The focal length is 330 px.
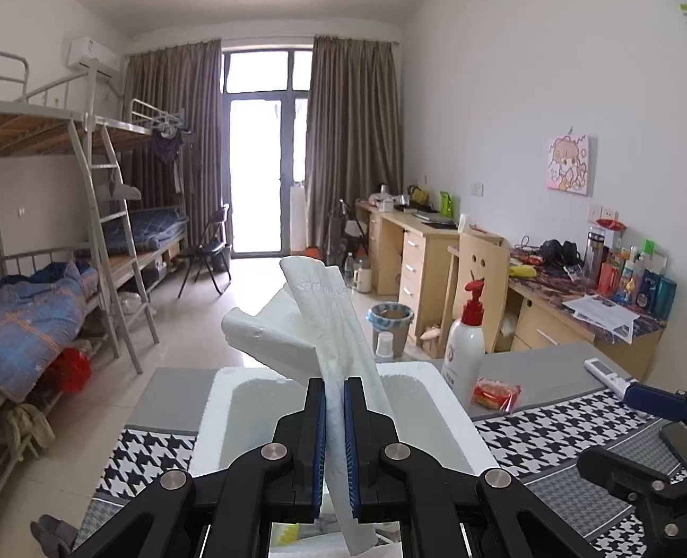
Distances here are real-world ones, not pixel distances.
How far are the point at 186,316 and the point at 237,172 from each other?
6.689ft

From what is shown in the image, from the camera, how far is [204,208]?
345.1 centimetres

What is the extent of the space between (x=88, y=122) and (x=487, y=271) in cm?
214.2

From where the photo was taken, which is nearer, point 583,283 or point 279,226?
point 583,283

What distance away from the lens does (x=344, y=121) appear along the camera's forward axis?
3487mm

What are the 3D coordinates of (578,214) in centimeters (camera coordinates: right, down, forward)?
(115.3, -34.1, 128.4)

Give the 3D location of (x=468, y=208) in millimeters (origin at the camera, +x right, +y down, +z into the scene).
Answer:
(963, -558, 2369)

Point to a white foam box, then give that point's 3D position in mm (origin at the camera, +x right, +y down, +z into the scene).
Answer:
(443,427), at (68, 99, 197)

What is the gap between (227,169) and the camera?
11.555 ft

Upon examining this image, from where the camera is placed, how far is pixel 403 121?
355.5 cm

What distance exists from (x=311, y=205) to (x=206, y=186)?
123.0 centimetres

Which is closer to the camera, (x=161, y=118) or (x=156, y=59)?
(x=161, y=118)

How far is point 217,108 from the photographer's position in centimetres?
318.2

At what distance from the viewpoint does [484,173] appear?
2.11m

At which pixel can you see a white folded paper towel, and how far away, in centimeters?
[325, 316], 13.8 centimeters

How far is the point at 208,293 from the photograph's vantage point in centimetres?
281.9

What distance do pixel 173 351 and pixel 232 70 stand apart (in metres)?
3.32

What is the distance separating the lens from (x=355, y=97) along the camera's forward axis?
340.4 centimetres

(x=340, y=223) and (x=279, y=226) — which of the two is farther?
(x=279, y=226)
